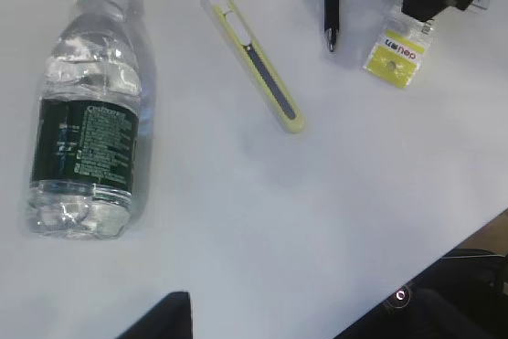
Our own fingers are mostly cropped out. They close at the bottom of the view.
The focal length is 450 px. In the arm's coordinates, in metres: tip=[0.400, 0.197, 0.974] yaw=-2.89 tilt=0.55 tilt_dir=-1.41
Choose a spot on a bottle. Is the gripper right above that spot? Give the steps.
Bottle: at (82, 175)
Going straight down, the gripper lands at: (279, 298)
Offset right in the picture ≈ -0.120 m
Offset up in the picture ≈ 0.072 m
Picture right, in the arm's axes = (cos(yaw), sin(yaw)) = (cos(-2.89), sin(-2.89)) = (-0.969, -0.249)
Picture up, in the arm's axes = (-sin(yaw), cos(yaw)) = (0.249, -0.969)
Move = offset right * picture right + offset up * picture up = -0.120 * (-0.969, -0.249) + 0.072 * (0.249, -0.969) = (0.134, -0.040) m
Goal = tip + move = (0.400, 0.197) + (0.134, -0.040) = (0.534, 0.157) m
Distance to move = sqrt(0.134^2 + (-0.040)^2) = 0.140 m
Lined up (within 0.02 m)? 0.140 >= 0.02, so no
